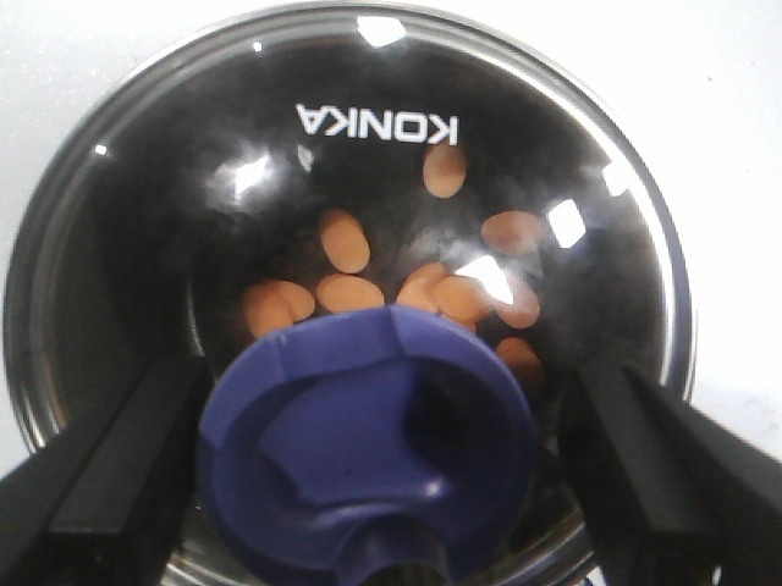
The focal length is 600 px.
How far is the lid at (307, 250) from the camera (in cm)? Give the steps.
Physical size: about 17.4 cm
Endpoints: (48, 171), (690, 369)
Size in the image = sqrt((690 - 48)^2 + (369 - 171)^2) = 672 px
Depth = focal length * physical size / size in the image = 600 * 17.4 / 672 = 15.5 cm
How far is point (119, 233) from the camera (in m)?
0.161
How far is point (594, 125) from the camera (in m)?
0.153
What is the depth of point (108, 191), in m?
0.156
